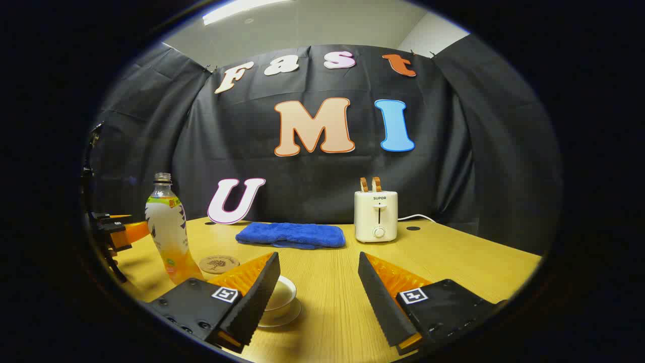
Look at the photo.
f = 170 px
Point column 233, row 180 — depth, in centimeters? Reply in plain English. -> The range from the camera to point column 233, row 180 is 73.2 cm.
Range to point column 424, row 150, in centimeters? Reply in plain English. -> The camera is separated from point column 424, row 150 by 63.0 cm.
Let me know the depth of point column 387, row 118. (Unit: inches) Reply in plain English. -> Relative to the camera, point column 387, row 118 sits at a depth of 26.6 in.
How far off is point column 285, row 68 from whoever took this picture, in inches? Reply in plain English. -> The distance from the camera to point column 285, row 68 is 31.0 in.
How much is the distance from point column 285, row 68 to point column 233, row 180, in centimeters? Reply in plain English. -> Going straight from point column 285, row 68 to point column 233, row 180 covers 87.7 cm.
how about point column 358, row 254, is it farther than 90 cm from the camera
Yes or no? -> No
